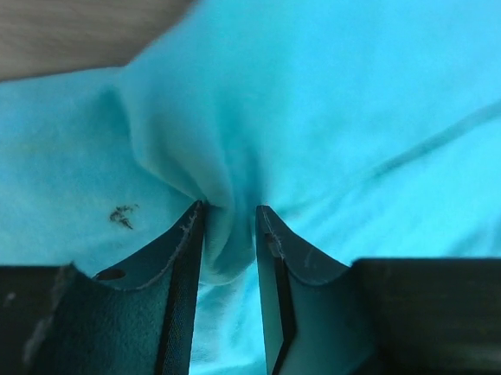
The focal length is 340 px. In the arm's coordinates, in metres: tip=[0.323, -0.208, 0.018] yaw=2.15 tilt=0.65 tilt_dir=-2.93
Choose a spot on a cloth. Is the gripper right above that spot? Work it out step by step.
Cloth: at (338, 95)
Where the gripper would land: (230, 211)
Gap right in the image ≈ 0.053 m
Gap up in the image ≈ 0.050 m
Image right, in the arm's axes = (cos(yaw), sin(yaw)) = (cos(2.15), sin(2.15)) = (-0.547, 0.837)
Image up, in the arm's axes = (-sin(yaw), cos(yaw)) = (-0.837, -0.547)
Move = gap right · image right + gap up · image up = 0.053 · (-0.547, 0.837) + 0.050 · (-0.837, -0.547) = (-0.071, 0.017) m
New position = tip + move = (0.323, -0.208) + (-0.071, 0.017) = (0.252, -0.191) m
Length of the move = √((-0.071)² + 0.017²) = 0.073 m
Lined up (within 0.02 m)? 0.073 ≥ 0.02, so no
